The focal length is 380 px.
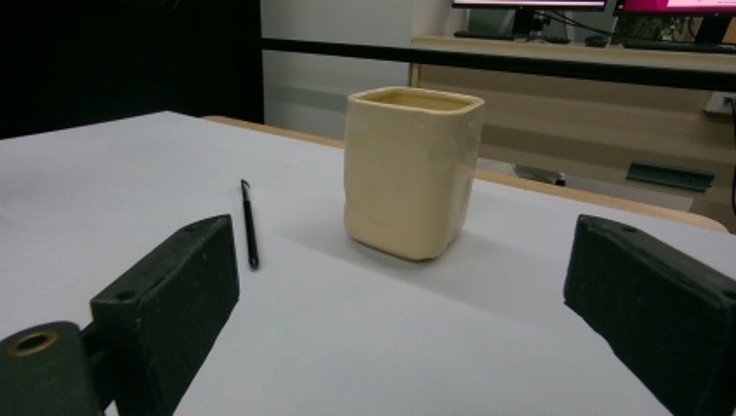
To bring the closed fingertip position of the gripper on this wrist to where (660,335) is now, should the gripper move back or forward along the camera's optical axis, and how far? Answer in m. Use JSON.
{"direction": "back", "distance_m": 0.043}

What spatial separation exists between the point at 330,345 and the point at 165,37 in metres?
1.519

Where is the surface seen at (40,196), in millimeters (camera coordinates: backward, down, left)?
(-341, -10, 298)

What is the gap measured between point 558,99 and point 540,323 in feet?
4.135

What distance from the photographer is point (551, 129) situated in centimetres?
132.2

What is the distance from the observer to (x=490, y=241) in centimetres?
30.4

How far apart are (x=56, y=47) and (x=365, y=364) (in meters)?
1.358

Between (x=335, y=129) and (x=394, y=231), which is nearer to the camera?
(x=394, y=231)

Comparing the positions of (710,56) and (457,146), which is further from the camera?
(710,56)

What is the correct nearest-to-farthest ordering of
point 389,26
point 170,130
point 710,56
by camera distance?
point 170,130 < point 710,56 < point 389,26

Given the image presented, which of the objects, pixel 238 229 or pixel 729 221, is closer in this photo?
pixel 238 229

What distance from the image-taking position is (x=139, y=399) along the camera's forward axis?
6.1 cm

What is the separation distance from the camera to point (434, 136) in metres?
0.223

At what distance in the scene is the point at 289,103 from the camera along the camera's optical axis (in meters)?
1.817

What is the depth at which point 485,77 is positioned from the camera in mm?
1360

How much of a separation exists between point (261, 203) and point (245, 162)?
0.405ft

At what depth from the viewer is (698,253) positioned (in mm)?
300

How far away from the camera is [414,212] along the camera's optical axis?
24.6cm

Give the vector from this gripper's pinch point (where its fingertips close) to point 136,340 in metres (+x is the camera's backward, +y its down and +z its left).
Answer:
(0.054, 0.014, 0.045)

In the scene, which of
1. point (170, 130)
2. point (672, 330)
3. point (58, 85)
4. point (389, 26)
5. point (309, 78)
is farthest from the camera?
point (309, 78)

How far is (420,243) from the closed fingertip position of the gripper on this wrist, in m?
0.147

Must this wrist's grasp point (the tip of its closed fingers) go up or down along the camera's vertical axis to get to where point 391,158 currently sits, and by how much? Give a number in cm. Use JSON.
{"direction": "up", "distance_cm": 3.8}

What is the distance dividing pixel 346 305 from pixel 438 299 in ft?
0.188

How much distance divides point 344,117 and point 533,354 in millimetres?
1590

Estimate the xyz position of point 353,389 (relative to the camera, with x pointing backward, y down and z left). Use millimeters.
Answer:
(-173, 84, 6)

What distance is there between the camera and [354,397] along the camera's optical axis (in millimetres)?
170

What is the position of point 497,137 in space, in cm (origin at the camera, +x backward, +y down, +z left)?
(-143.0, -26.5, -49.3)
